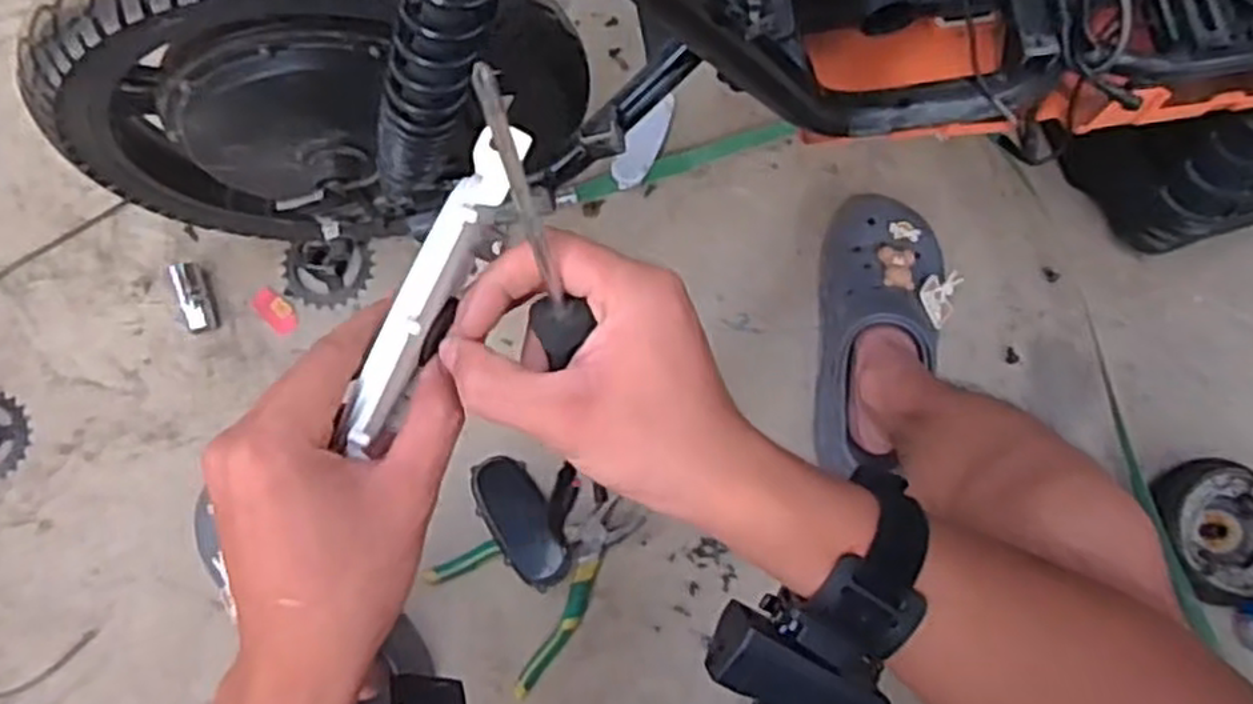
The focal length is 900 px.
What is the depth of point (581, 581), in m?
0.80
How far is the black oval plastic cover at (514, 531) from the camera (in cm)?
81.0
